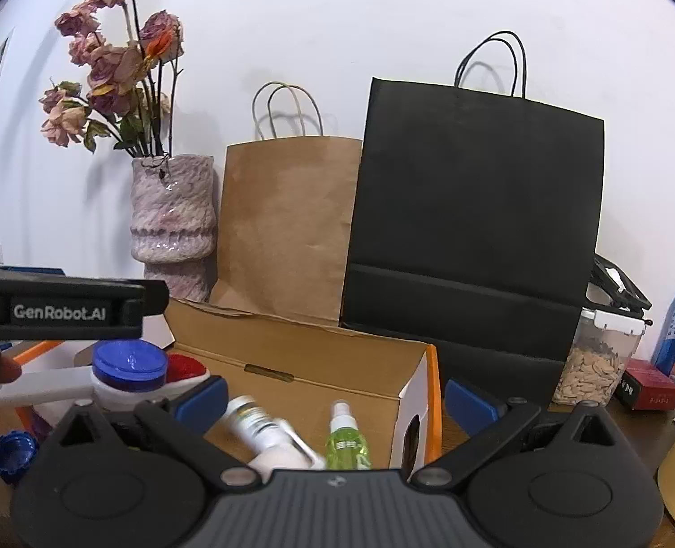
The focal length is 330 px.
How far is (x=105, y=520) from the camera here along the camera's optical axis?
0.032 metres

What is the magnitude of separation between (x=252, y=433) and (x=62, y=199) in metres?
0.860

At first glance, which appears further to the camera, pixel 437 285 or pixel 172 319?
pixel 172 319

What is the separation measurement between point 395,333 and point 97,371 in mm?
281

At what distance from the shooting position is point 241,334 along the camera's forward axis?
347 mm

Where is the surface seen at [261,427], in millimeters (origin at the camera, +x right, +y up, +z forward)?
(-46, -92, 182)

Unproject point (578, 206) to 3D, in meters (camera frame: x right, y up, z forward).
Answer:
(0.231, 0.070, 0.255)

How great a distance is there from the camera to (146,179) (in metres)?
0.376

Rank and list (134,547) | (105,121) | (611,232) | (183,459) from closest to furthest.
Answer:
(134,547) < (183,459) < (611,232) < (105,121)

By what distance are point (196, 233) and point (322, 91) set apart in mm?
261

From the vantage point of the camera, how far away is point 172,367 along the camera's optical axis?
26.9cm

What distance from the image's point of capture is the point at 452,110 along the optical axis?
28.4cm

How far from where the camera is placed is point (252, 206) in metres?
0.418

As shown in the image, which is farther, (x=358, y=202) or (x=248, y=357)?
(x=248, y=357)

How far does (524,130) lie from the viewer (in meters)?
0.263

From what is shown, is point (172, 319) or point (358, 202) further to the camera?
point (172, 319)

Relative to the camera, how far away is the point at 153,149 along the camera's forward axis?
407 mm

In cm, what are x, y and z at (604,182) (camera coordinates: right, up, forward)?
(35.6, 13.3, 32.9)

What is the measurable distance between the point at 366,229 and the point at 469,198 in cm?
10.6

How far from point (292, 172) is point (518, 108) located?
0.264 metres

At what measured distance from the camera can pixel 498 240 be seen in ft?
0.953

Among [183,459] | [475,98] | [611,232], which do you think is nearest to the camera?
[183,459]

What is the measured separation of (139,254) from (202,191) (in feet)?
0.405
